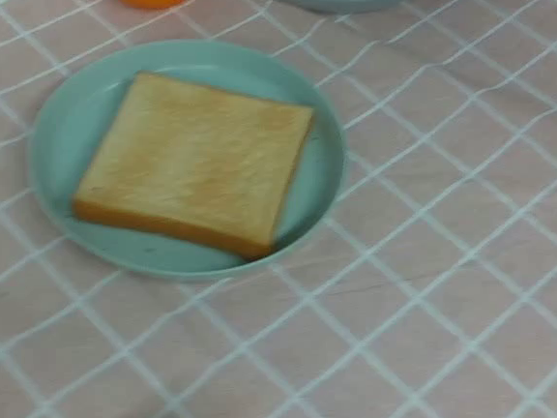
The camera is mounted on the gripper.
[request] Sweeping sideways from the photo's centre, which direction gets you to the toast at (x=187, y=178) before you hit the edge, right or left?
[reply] left
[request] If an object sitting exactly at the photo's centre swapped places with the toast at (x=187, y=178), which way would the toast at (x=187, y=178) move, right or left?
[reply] right
